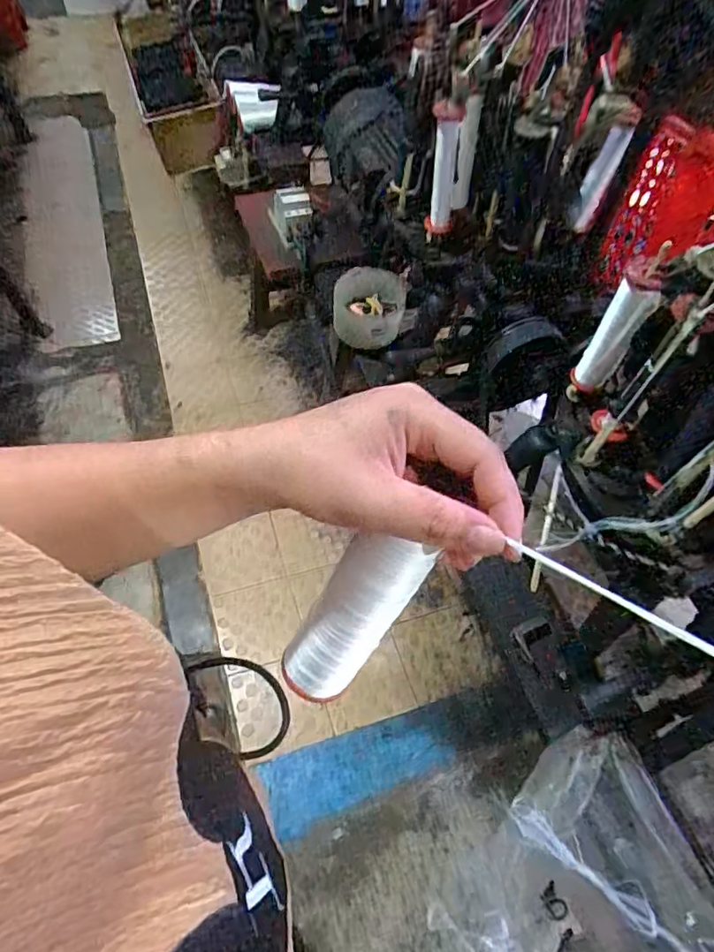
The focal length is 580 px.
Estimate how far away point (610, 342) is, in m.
0.57
